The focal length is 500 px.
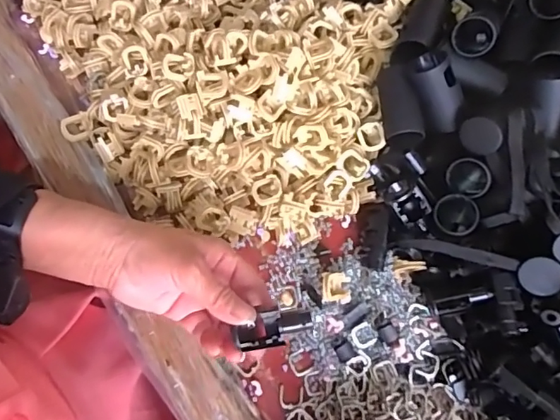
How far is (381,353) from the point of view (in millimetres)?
427

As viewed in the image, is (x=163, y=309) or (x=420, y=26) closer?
(x=163, y=309)

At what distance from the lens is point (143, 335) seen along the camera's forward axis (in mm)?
393

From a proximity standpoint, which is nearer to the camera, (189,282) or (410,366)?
(189,282)

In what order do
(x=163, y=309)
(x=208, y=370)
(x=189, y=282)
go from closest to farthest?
(x=189, y=282) → (x=163, y=309) → (x=208, y=370)

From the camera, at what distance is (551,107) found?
1.241ft

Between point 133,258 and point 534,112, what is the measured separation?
1.006ft

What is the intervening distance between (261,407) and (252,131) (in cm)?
22.1

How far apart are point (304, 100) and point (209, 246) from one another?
5.93 inches

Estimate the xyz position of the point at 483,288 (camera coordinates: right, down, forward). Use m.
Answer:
(0.157, 0.060, 0.416)

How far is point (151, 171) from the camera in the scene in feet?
1.307

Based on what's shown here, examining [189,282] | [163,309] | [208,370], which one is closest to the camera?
[189,282]

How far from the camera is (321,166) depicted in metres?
0.419

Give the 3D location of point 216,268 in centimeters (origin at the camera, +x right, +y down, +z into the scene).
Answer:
(-4.5, 4.0, 34.8)

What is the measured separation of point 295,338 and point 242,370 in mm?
50

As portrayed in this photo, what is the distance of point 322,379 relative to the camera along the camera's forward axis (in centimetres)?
41.9

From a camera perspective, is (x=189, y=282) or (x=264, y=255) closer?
(x=189, y=282)

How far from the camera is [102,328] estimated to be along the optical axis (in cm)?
43.6

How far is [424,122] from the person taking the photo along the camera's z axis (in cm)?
41.9

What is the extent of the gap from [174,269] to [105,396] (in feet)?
0.498

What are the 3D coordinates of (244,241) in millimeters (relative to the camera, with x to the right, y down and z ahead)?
(-31, 26, 427)

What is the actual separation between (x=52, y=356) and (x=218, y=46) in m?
0.273

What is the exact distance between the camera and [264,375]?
1.369ft
